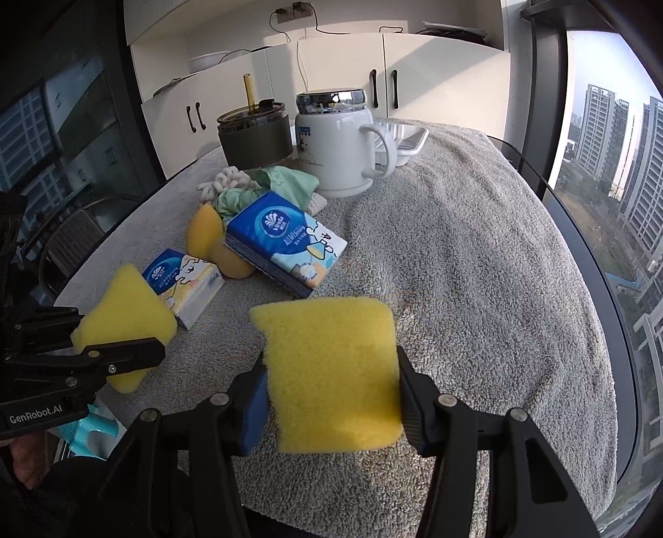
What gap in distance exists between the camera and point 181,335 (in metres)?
0.168

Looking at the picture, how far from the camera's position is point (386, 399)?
90 mm

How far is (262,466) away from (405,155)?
347mm

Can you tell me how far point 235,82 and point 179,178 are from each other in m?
0.560

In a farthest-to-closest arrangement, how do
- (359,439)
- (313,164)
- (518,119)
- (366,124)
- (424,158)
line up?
(518,119) → (424,158) → (313,164) → (366,124) → (359,439)

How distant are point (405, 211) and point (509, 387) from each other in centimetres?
19.1

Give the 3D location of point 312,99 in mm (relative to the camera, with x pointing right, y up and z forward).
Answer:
(-20, 186, 201)

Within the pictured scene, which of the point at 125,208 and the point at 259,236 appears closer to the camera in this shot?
the point at 259,236

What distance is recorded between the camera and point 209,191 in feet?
0.737

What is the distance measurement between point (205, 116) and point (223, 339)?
1.058 m

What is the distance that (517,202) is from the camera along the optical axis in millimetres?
254

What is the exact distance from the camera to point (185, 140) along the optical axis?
882mm

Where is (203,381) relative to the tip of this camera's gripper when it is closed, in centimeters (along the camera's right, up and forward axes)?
(-8.6, -2.5, 1.3)

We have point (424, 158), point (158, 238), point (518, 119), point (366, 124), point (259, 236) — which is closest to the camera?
point (259, 236)

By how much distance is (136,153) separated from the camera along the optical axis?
0.886 m

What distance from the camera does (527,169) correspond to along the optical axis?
0.532 metres

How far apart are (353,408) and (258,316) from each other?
0.056 metres

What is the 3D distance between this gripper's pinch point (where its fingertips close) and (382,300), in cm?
5.8

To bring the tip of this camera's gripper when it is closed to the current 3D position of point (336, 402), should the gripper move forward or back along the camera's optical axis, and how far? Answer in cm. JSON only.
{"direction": "back", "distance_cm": 3.9}

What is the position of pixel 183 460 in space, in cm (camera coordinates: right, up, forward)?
(-8.7, -10.1, 10.3)

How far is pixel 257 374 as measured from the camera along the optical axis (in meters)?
0.092

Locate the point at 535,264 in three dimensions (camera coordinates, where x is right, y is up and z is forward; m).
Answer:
(0.188, 0.021, 0.180)

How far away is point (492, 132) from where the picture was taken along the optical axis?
0.562 m

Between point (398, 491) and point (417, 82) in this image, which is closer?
point (398, 491)

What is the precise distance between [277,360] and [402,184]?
0.872ft

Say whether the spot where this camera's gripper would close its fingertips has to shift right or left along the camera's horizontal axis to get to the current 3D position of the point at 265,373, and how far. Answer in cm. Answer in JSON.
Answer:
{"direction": "left", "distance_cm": 2.8}

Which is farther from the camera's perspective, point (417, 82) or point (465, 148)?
point (417, 82)
